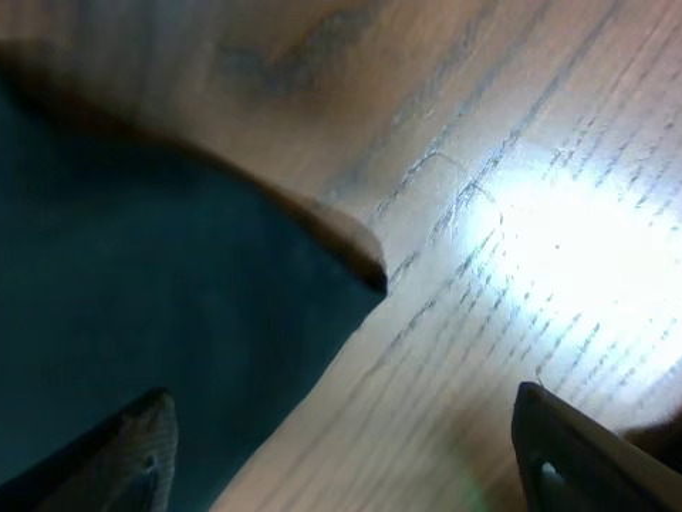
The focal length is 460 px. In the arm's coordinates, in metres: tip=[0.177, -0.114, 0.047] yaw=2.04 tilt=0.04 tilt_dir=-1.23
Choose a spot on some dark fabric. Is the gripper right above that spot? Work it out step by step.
Dark fabric: pixel (107, 276)
Spot straight below the gripper: (349, 280)
Error right in the image ~ -0.083 m
Error up in the image ~ 0.000 m
Image right, in the arm's axes = (cos(yaw), sin(yaw)) = (cos(2.04), sin(2.04)) = (-0.452, 0.892)
Image up, in the arm's axes = (-sin(yaw), cos(yaw)) = (-0.892, -0.452)
Move = error right * image right + error up * image up = -0.083 * (-0.452, 0.892) + 0.000 * (-0.892, -0.452) = (0.038, -0.074) m
New position = tip + move = (0.177, -0.114) + (0.038, -0.074) = (0.215, -0.188) m
Distance to move = sqrt(0.038**2 + (-0.074)**2) = 0.083 m
Lined up (within 0.02 m)? 0.083 >= 0.02, so no
